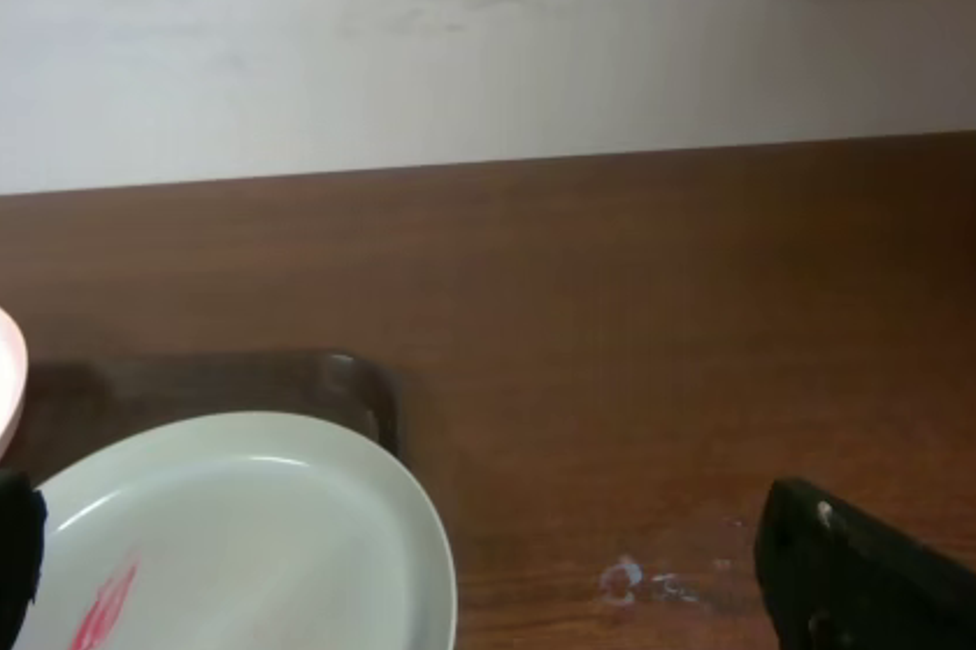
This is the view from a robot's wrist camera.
### In a left-to-right mirrored copy of this picture, which half holds the part of the plate at (249, 542): left or right?
right

### In a selfie-style mirrored version of this photo, is the tray at (94, 400) on the right side?
yes

